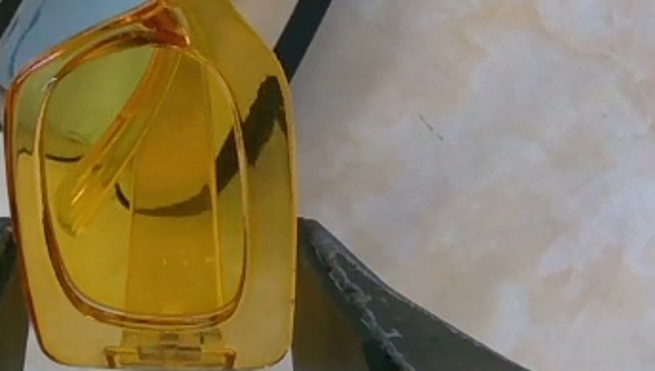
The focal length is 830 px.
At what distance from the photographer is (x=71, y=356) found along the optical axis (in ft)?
0.43

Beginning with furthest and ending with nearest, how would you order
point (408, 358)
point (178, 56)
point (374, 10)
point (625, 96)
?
point (625, 96), point (374, 10), point (178, 56), point (408, 358)

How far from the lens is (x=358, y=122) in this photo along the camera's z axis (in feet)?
1.01

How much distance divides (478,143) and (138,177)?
8.26 inches

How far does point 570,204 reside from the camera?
1.068ft

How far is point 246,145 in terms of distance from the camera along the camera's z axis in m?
0.13

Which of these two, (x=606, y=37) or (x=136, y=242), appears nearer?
(x=136, y=242)

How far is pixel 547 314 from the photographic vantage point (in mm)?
319

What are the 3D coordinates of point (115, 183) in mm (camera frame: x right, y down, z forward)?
(-33, 0, 127)

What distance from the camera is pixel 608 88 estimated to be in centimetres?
33.4

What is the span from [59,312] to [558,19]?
0.25 m

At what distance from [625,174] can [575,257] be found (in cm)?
3.8

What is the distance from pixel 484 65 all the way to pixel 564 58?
0.03m

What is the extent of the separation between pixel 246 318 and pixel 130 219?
0.03 metres

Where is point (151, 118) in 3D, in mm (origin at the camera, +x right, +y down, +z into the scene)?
(-27, -10, 125)

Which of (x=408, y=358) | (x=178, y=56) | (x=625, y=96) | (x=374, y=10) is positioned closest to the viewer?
(x=408, y=358)

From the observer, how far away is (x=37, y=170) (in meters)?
0.12

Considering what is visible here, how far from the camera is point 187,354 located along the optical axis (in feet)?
0.44

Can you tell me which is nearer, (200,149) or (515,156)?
(200,149)

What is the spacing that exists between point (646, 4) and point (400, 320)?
0.913 feet

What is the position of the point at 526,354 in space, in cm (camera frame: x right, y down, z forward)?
(6.9, 6.0, 31.6)

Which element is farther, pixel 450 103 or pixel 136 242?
pixel 450 103

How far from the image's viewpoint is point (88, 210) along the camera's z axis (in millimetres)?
127
